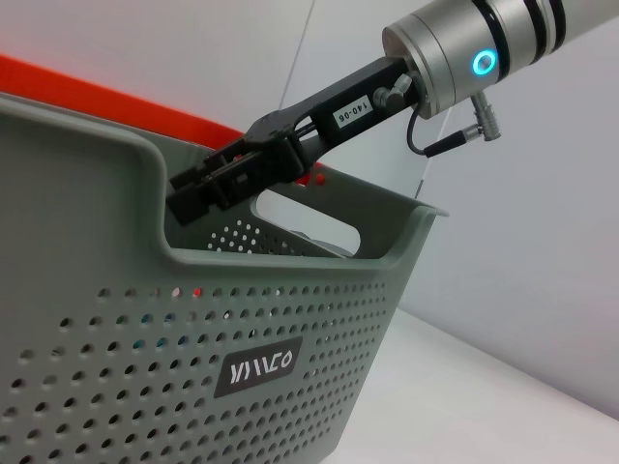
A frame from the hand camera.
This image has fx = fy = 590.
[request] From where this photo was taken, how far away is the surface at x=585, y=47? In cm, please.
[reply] 82.1 cm
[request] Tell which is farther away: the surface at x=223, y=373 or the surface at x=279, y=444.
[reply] the surface at x=279, y=444
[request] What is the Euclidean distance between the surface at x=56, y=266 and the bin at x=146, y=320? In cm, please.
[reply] 4.5 cm
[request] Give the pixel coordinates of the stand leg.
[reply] I don't see any stand leg in this image.
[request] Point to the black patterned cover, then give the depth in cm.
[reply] I can't spot any black patterned cover.
